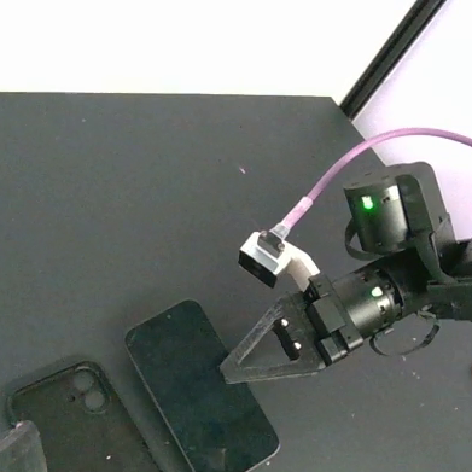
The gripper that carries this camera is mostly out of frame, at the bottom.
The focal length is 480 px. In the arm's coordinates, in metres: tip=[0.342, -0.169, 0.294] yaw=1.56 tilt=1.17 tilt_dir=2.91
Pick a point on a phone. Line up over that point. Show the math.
Phone: pixel (225, 435)
Going straight down, the gripper lands: below the picture
Gap right in the picture ~ 0.097 m
Gap up in the picture ~ 0.114 m
Picture right, in the arm's axes = (cos(yaw), sin(yaw)) = (cos(1.56), sin(1.56)) = (0.011, 1.000)
Picture up, in the arm's axes = (-sin(yaw), cos(yaw)) = (-1.000, 0.011)
Move = gap right * picture right + gap up * picture up = 0.097 * (0.011, 1.000) + 0.114 * (-1.000, 0.011) = (-0.113, 0.098) m
Goal = tip + move = (0.342, -0.169) + (-0.113, 0.098) = (0.229, -0.071) m
Length of the move = sqrt((-0.113)**2 + 0.098**2) = 0.150 m
Lined up already (within 0.02 m)? 0.150 >= 0.02, so no
